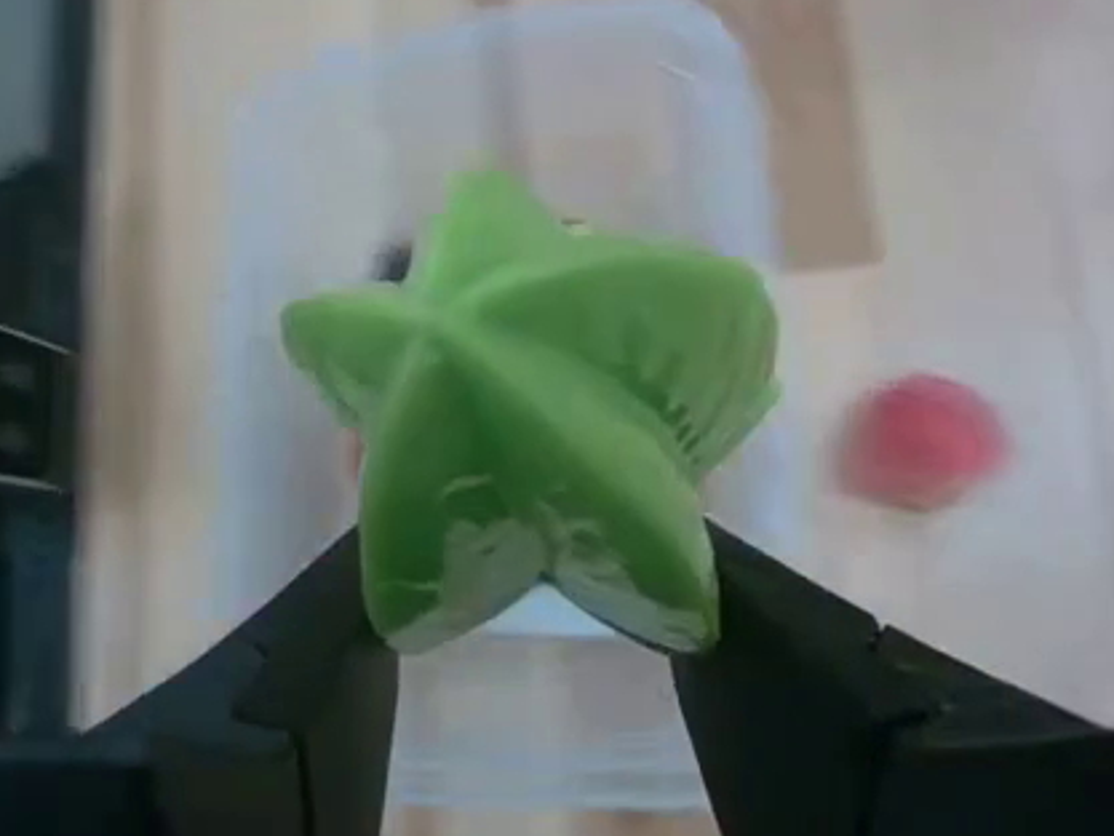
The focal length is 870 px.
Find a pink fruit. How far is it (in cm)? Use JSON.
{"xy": [928, 439], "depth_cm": 19.0}
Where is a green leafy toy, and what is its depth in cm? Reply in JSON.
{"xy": [570, 369], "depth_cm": 7.7}
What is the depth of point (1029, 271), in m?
0.211
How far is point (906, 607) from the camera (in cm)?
20.4
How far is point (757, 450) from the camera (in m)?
0.219
